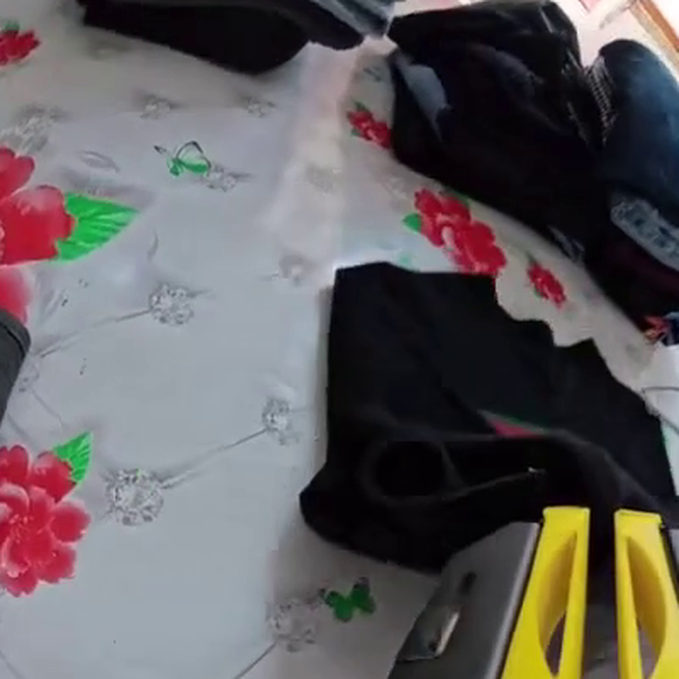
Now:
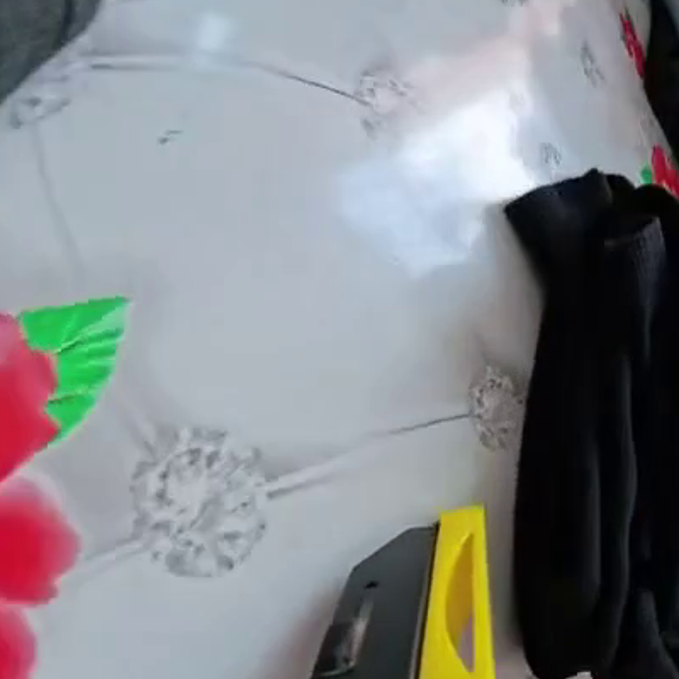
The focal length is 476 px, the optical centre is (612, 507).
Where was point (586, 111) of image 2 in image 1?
[328, 217]
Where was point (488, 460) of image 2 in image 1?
[289, 448]
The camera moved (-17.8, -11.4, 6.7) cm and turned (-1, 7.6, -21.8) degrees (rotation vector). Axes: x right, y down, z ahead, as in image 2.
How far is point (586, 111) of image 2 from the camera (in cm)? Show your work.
Same point in image 1: (328, 217)
Lens distortion: too large to triangulate
Depth ≈ 25.5 cm
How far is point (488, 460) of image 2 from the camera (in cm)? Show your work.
Same point in image 1: (289, 448)
Lens distortion: too large to triangulate
Depth ≈ 18.6 cm
